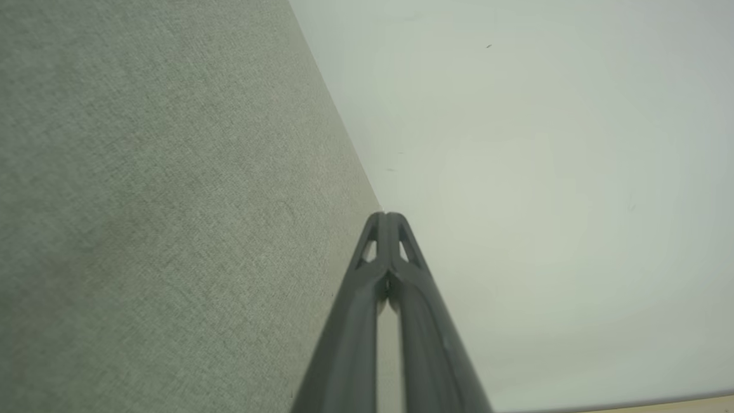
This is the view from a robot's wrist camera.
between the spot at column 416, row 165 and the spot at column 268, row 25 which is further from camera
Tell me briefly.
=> Probably the spot at column 416, row 165.
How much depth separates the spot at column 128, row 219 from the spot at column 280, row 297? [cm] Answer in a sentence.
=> It's 7.9 cm farther away.
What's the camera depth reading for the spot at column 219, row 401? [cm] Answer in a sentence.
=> Its depth is about 16.3 cm.
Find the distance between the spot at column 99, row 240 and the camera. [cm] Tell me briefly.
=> 12.9 cm from the camera.
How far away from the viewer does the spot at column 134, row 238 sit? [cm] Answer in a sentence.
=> Its depth is about 14.2 cm.
